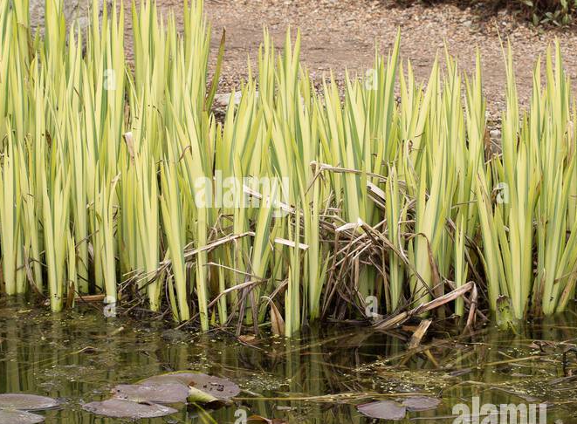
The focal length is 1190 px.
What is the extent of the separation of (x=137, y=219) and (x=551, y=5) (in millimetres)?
3788

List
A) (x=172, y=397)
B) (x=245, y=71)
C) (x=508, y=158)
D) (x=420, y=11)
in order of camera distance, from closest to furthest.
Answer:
(x=172, y=397) < (x=508, y=158) < (x=245, y=71) < (x=420, y=11)

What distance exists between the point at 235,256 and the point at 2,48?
3.76 ft

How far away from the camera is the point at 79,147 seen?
3831 mm

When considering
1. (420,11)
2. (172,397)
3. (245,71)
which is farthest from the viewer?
(420,11)

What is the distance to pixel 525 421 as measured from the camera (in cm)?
310

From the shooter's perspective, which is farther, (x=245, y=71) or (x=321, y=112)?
(x=245, y=71)

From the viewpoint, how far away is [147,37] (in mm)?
4246

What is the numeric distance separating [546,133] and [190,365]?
1358 millimetres

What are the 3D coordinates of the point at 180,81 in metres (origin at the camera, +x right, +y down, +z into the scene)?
(-0.36, -0.43, 3.94)

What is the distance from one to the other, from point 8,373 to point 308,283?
0.98 m

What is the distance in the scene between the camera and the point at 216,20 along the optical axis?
6.75 m

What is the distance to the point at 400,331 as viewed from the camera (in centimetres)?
377

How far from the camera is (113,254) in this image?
3786 mm

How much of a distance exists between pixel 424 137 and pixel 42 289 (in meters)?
1.39

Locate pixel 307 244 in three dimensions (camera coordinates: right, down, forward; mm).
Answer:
(59, 101, 3682)

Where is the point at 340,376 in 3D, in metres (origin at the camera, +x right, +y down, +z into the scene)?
(0.15, 0.47, 3.42)

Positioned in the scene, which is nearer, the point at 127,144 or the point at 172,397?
the point at 172,397

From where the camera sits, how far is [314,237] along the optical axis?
12.1ft

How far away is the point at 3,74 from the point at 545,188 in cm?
185

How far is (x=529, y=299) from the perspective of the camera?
12.9 feet

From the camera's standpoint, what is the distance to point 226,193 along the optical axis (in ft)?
12.3

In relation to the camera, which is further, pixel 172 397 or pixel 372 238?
pixel 372 238
